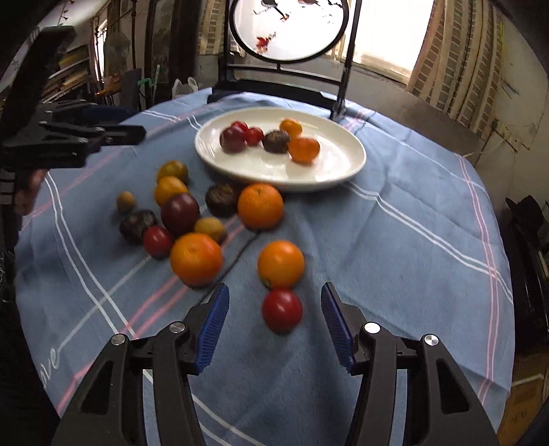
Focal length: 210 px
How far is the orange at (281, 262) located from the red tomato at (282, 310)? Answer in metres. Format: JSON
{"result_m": 0.036}

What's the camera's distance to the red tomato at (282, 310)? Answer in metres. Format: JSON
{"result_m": 0.137}

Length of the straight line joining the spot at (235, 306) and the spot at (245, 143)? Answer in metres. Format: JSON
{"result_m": 0.249}

